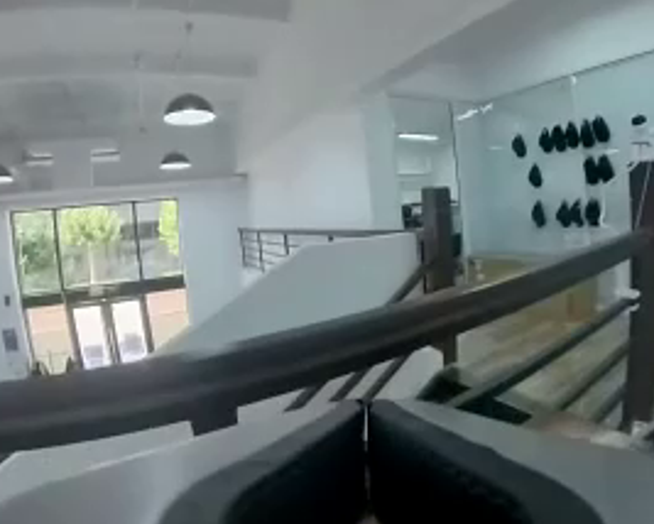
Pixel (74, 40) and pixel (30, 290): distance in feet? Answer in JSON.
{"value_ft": 12.7}
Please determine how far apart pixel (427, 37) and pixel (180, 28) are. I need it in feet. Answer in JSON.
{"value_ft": 8.9}
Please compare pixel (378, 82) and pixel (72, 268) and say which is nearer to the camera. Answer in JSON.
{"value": "pixel (378, 82)"}
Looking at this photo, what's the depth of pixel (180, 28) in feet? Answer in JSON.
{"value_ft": 10.7}
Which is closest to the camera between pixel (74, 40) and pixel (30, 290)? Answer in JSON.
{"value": "pixel (74, 40)"}
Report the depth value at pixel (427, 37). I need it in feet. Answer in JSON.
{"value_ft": 6.5}
